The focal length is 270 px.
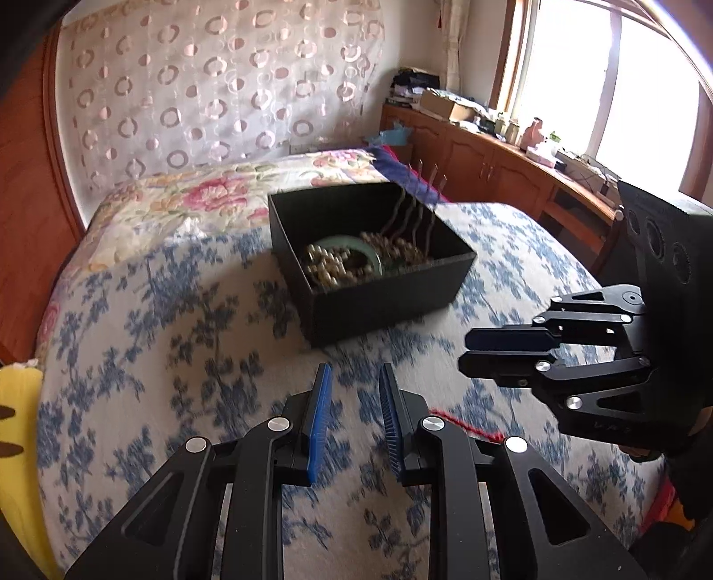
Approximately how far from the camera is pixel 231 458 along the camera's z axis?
0.064 m

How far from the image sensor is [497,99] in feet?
4.311

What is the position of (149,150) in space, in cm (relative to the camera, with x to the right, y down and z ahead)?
(-141.0, -104.1, 124.3)

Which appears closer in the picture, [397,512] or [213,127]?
[397,512]

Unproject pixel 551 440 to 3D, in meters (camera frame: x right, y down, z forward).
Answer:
(0.146, 0.102, 0.147)

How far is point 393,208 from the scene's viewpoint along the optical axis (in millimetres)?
262

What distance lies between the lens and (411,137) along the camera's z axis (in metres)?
1.666

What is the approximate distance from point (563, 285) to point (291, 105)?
78.93 inches

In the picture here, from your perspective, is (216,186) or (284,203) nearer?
(284,203)

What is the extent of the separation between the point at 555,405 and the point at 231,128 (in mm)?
2091

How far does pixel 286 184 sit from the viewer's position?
0.988m

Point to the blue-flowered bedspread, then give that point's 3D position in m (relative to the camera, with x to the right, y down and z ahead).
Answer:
[147, 312], at (-0.179, 0.008, 0.186)

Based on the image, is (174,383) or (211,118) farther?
(211,118)

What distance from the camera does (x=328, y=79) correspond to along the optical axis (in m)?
1.466

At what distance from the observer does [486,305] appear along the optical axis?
23.4 centimetres

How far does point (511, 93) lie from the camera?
126.6 cm

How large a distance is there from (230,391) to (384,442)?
0.331 ft

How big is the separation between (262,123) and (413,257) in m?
1.940
